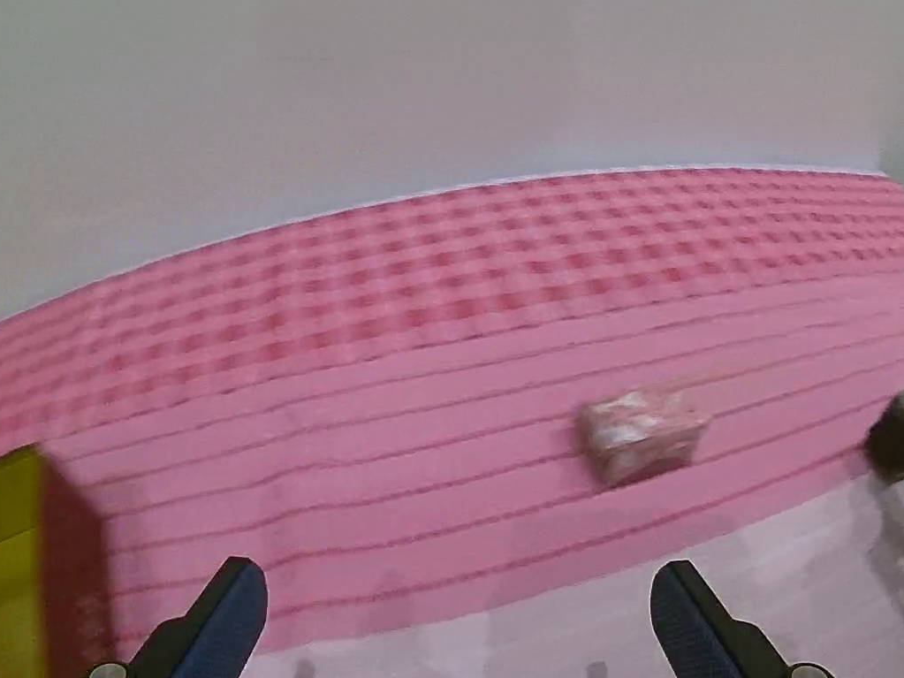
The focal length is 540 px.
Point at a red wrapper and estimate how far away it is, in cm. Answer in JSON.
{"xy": [648, 431], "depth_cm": 19.0}
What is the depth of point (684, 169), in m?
0.36
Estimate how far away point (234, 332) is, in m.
0.27
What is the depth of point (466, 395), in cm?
22.9
